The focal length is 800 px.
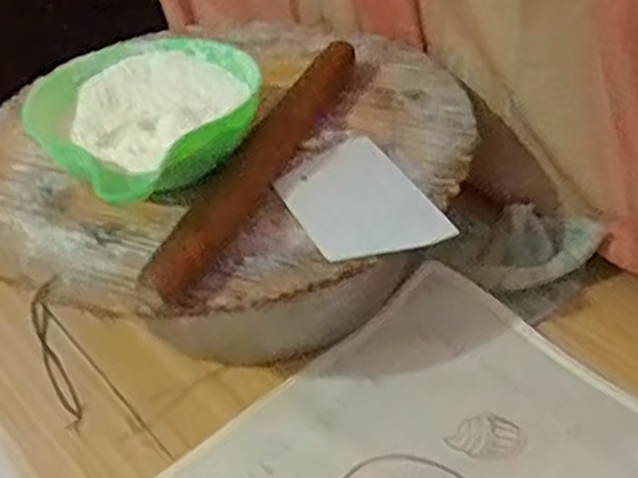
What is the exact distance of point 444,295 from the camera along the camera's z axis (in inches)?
23.42

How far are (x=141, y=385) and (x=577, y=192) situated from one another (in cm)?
35.5

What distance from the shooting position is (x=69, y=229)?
0.512 meters

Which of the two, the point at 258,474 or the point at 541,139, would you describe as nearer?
the point at 258,474

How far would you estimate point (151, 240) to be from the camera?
495 mm

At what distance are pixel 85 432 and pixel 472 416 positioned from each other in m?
0.257

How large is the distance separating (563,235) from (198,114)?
297 mm

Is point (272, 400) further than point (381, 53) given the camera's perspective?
No

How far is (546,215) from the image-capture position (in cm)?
64.6

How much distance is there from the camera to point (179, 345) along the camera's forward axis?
0.594 m

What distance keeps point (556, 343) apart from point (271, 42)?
0.351 meters

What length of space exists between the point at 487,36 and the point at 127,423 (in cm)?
37.7

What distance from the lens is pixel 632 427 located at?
1.678 feet

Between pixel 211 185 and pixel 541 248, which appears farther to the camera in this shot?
pixel 541 248

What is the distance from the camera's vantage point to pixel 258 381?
0.571m

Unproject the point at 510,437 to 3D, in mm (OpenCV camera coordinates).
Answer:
(123, 127, 513)

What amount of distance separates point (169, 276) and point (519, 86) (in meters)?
0.312

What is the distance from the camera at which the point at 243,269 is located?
471 mm

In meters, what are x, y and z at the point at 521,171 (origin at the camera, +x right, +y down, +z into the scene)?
(0.168, -0.056, 0.659)

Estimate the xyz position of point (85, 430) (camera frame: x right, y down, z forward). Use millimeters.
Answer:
(-155, 127, 553)

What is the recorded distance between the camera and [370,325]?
1.935 feet

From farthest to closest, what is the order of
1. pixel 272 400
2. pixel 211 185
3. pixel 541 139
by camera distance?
1. pixel 541 139
2. pixel 272 400
3. pixel 211 185

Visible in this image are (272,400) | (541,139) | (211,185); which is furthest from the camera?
(541,139)
